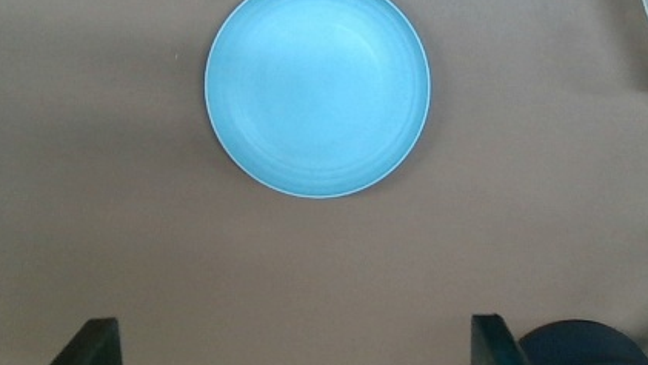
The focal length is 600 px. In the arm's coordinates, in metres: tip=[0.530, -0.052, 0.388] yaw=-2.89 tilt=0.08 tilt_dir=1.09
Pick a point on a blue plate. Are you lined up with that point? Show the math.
Blue plate: at (317, 85)
Where the gripper would land: (343, 99)
Error right in the image ≈ -0.023 m
Error up in the image ≈ 0.013 m
Image right, in the arm's axes = (cos(yaw), sin(yaw)) = (cos(-2.89), sin(-2.89)) = (-0.969, -0.249)
Image up, in the arm's axes = (-sin(yaw), cos(yaw)) = (0.249, -0.969)
Move = error right * image right + error up * image up = -0.023 * (-0.969, -0.249) + 0.013 * (0.249, -0.969) = (0.026, -0.007) m
Goal = tip + move = (0.530, -0.052) + (0.026, -0.007) = (0.556, -0.059) m
Length of the move = sqrt(0.026^2 + (-0.007)^2) = 0.027 m
Lined up (within 0.02 m)? 0.027 >= 0.02, so no
